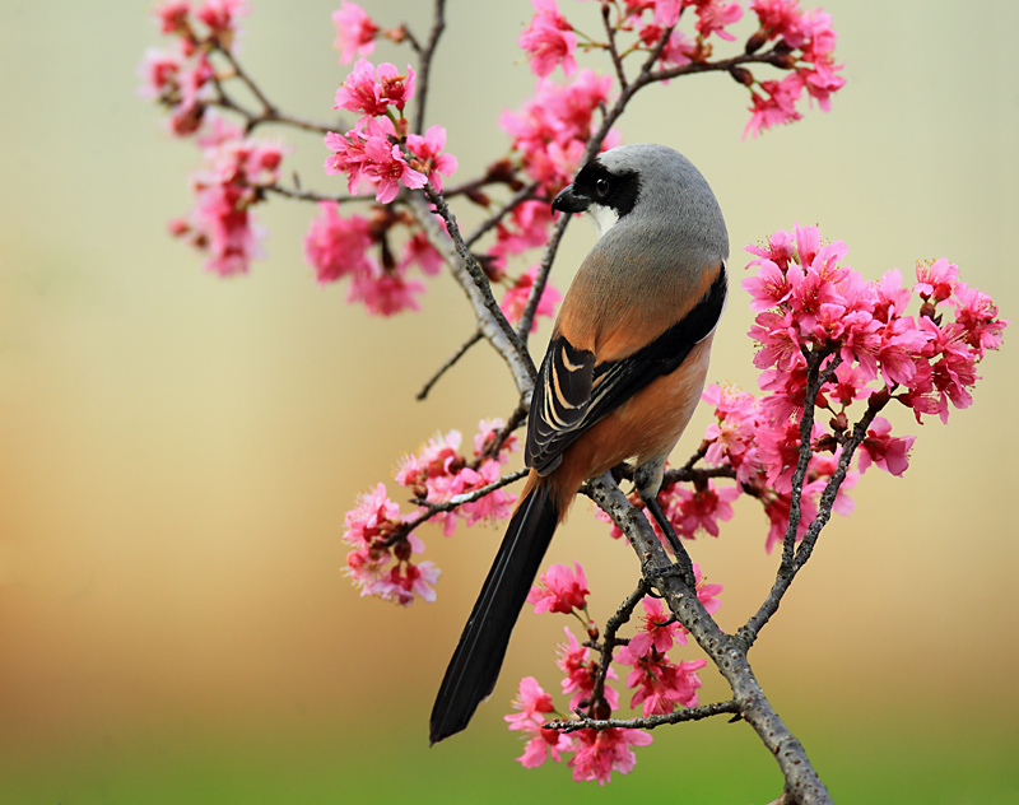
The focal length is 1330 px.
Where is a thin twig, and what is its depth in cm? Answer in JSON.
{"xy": [815, 527], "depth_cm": 42.3}
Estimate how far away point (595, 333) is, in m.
0.544
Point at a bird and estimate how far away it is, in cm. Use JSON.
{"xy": [603, 378], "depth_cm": 52.5}
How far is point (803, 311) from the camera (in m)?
0.439
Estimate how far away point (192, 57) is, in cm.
77.8
